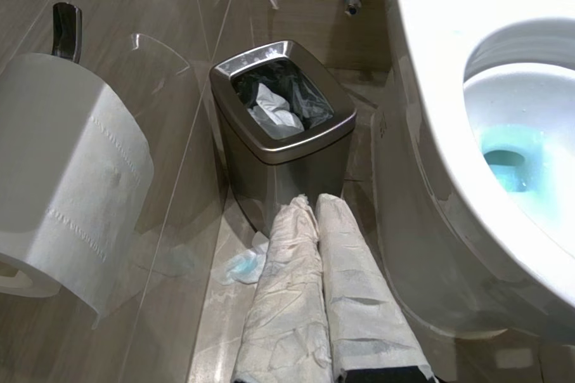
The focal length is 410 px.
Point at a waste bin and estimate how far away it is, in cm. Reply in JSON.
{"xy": [286, 163], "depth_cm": 62.4}
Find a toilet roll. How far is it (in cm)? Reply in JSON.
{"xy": [29, 198], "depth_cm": 18.3}
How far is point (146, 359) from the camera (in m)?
0.55
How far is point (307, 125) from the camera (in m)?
0.75
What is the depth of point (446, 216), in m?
0.43
